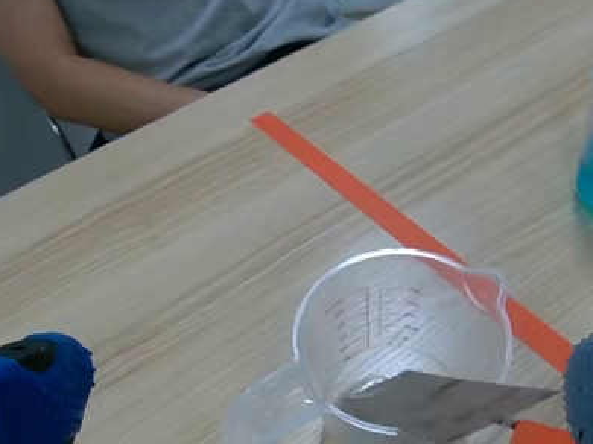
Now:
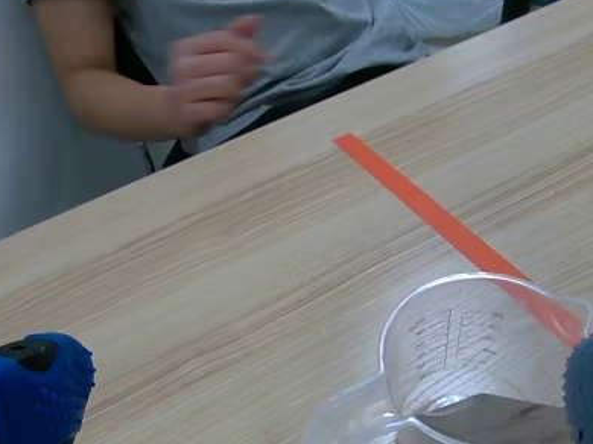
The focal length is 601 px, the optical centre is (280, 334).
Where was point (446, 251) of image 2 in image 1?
[368, 228]
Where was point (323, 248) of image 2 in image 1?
[244, 232]
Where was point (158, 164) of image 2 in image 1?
[79, 153]
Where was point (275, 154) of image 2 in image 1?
[192, 137]
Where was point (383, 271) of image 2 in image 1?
[306, 252]
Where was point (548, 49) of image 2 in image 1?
[461, 17]
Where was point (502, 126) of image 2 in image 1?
[419, 98]
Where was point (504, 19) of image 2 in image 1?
out of view
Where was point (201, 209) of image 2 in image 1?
[117, 198]
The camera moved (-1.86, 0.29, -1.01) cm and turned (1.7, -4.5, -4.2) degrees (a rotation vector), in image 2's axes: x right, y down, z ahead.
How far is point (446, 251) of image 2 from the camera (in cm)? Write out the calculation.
Same point in image 1: (368, 228)
Lens distortion: small
Corrected for the turn = (368, 228) rotated by (-1.7, 4.5, 4.2) degrees = (423, 253)
Parallax in x = 423 - 446 = -23 px
Pixels from centre = 423 - 280 = 143 px
Depth = (focal length * move right - pixels from centre * move ahead) / parallax = (601 * (-1.86) - 143 * (-1.01)) / (-23) = (-1117.86 - (-144.43)) / (-23) = -973.43 / (-23) = 42.3 cm
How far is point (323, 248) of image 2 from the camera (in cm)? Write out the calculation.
Same point in image 1: (244, 232)
Lens distortion: small
Corrected for the turn = (244, 232) rotated by (-1.7, 4.5, 4.2) degrees = (298, 250)
Parallax in x = 298 - 323 = -25 px
Pixels from centre = 298 - 280 = 18 px
Depth = (focal length * move right - pixels from centre * move ahead) / parallax = (601 * (-1.86) - 18 * (-1.01)) / (-25) = (-1117.86 - (-18.18)) / (-25) = -1099.68 / (-25) = 44.0 cm
